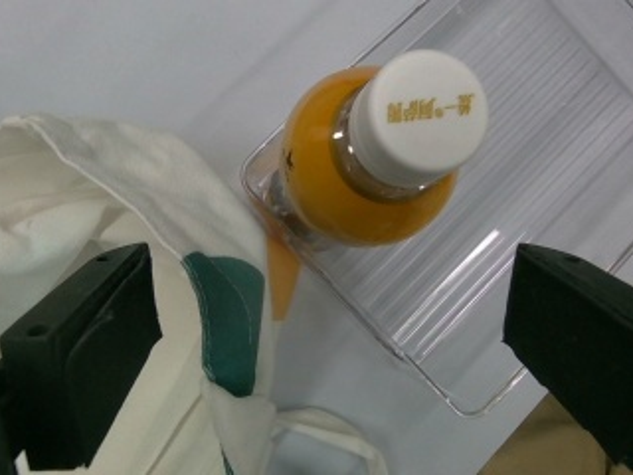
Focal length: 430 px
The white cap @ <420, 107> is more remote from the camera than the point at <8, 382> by 4 cm.
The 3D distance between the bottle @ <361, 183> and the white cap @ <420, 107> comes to 3 cm.
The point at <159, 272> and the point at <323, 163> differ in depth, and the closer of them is the point at <323, 163>.
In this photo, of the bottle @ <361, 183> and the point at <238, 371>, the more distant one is the point at <238, 371>.
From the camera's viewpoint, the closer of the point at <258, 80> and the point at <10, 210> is the point at <10, 210>.
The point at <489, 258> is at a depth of 29 cm.
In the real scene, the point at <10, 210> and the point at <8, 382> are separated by 14 cm, point to point.
